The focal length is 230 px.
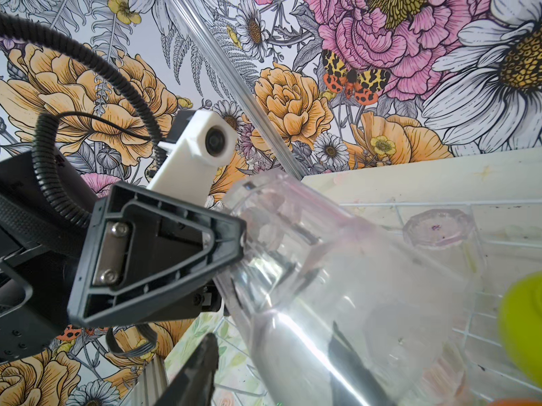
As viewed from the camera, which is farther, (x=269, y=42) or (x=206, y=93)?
(x=206, y=93)

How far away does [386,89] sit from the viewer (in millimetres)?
483

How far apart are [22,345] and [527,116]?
67.6 centimetres

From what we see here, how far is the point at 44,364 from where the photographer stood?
53.1 cm

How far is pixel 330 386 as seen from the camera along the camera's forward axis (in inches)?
3.16

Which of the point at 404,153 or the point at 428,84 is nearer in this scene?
the point at 428,84

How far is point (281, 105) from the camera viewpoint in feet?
2.354

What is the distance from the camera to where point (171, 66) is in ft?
2.199

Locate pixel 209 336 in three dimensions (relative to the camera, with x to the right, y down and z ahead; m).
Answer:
(-0.024, 0.049, 0.087)

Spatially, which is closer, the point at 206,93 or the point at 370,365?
the point at 370,365

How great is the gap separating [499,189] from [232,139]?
425 mm

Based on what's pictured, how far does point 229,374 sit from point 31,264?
1.289 feet

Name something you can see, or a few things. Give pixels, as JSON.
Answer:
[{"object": "tumbler", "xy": [323, 281]}]

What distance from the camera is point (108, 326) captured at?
0.335ft

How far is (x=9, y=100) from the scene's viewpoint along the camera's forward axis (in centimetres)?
50.5

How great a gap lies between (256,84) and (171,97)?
25.5cm

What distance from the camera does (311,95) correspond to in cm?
62.0

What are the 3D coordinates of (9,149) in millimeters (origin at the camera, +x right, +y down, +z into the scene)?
(-568, -110, 505)
